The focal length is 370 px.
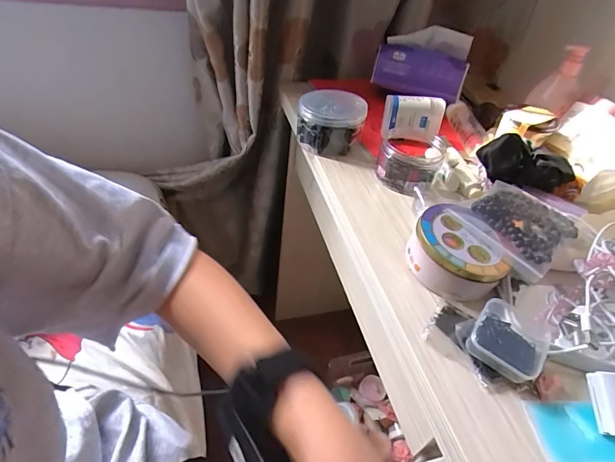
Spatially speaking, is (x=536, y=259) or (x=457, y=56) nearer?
(x=536, y=259)

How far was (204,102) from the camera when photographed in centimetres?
81.6

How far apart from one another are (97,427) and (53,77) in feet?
2.833

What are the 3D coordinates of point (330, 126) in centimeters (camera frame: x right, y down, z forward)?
(3.1, -14.0, 49.2)

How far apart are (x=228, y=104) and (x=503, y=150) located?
510 mm

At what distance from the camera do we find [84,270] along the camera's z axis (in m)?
0.245

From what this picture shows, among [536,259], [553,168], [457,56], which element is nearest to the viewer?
[536,259]

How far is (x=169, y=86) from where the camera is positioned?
0.839 m

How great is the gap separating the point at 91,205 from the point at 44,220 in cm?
3.0

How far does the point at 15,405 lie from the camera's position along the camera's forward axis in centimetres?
26.2

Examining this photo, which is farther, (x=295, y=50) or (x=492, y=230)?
(x=295, y=50)

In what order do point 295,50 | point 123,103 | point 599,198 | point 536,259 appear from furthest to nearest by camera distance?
point 123,103
point 295,50
point 599,198
point 536,259

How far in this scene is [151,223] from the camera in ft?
0.888

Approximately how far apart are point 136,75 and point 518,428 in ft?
3.146

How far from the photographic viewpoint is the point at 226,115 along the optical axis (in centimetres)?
75.4

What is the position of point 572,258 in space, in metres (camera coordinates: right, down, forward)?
(0.268, 0.028, 0.371)

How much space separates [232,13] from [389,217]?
46.4 cm

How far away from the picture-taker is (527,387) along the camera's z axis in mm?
301

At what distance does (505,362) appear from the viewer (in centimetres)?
28.8

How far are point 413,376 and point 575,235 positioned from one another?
22.3 cm

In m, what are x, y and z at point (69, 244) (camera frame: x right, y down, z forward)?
(-0.148, 0.009, 0.229)

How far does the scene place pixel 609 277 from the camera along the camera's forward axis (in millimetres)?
347

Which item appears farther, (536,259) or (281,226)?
(281,226)
